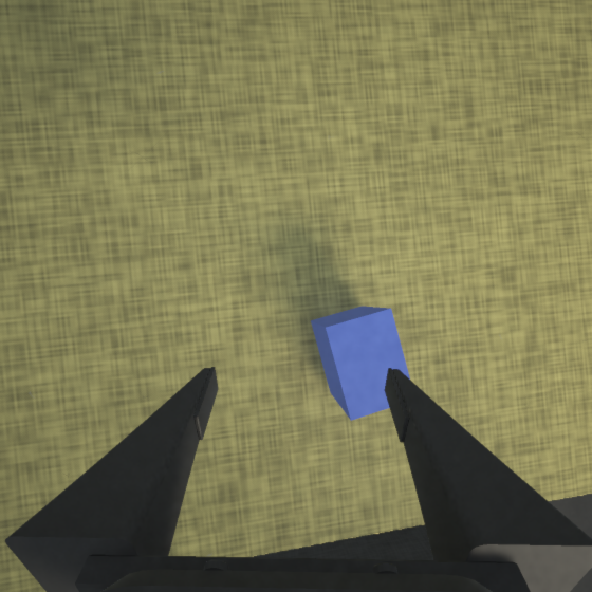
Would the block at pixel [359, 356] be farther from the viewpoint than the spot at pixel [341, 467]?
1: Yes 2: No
2
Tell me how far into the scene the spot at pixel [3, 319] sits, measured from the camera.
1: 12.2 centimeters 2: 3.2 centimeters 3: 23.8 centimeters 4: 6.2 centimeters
3
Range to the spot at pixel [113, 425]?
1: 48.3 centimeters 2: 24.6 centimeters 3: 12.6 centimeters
2
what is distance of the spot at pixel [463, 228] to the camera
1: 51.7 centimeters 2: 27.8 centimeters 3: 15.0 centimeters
2
